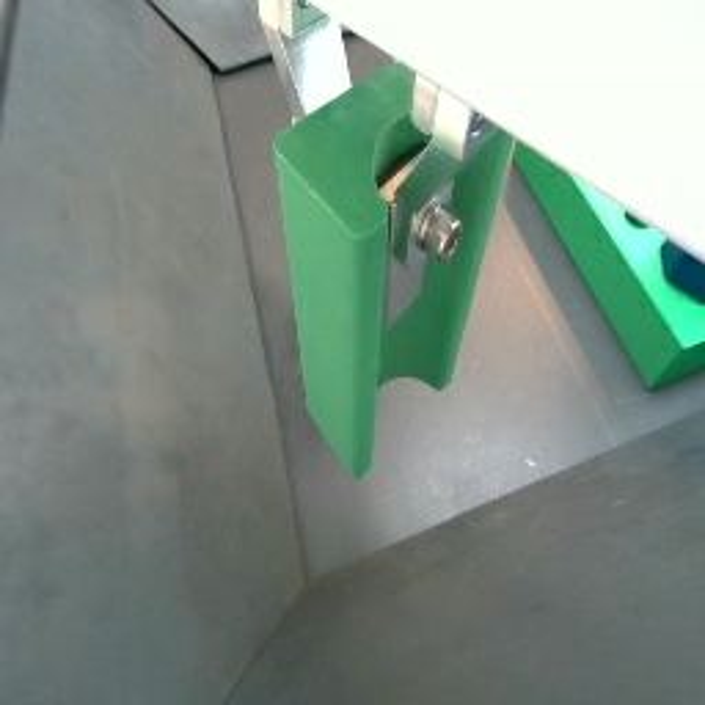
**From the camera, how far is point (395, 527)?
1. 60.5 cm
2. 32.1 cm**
2.

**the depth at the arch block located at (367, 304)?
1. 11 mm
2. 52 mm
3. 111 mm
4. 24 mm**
3.

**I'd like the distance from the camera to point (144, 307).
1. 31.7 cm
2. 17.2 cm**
1.

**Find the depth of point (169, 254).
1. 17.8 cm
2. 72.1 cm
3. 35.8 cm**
3.

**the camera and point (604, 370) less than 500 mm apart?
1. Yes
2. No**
1.

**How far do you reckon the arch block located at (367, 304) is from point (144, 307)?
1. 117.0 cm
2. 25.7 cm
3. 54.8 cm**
2.

